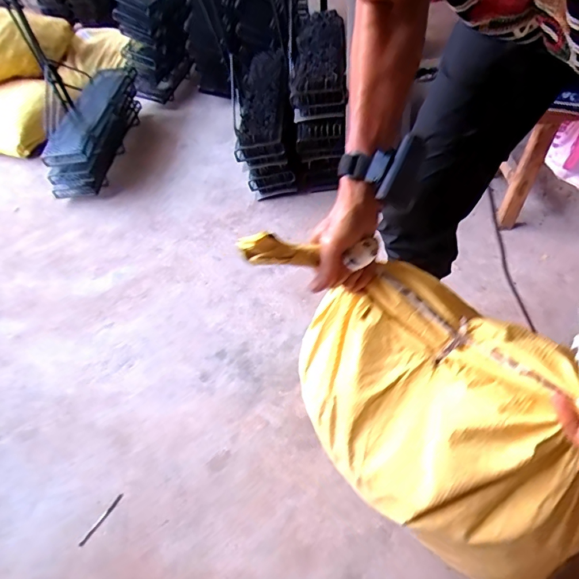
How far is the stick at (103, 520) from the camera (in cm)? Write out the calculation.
Edge pixels: (123, 493), (78, 547)
Actual span ≈ 12.9 cm
Span in pixels = √((123 − 78)² + (547 − 493)²) = 70 px
Focal length ≈ 420 px
Depth = focal length × actual span ÷ span in pixels = 420 × 12.9 ÷ 70 = 77.4 cm
